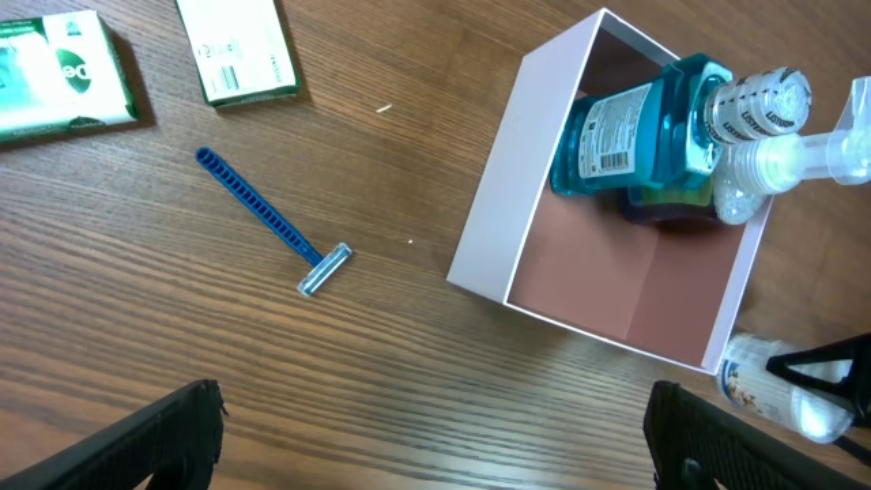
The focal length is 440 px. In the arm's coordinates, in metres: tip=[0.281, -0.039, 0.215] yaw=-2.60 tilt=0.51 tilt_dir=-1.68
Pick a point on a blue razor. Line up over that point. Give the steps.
Blue razor: pixel (324, 266)
Where the gripper would land: (330, 278)
Error right in the image ~ -0.004 m
Error up in the image ~ 0.008 m
Image right, in the arm's axes = (cos(yaw), sin(yaw)) = (cos(-2.60), sin(-2.60)) = (-0.857, -0.516)
Image up, in the arm's axes = (-sin(yaw), cos(yaw)) = (0.516, -0.857)
Move = error right * image right + error up * image up = -0.004 * (-0.857, -0.516) + 0.008 * (0.516, -0.857) = (0.008, -0.005) m
Target = tip + move = (0.281, -0.039) + (0.008, -0.005) = (0.289, -0.044) m
Distance to move = sqrt(0.008**2 + (-0.005)**2) = 0.009 m
Lined up before moving (within 0.02 m)? 0.009 < 0.02, so yes
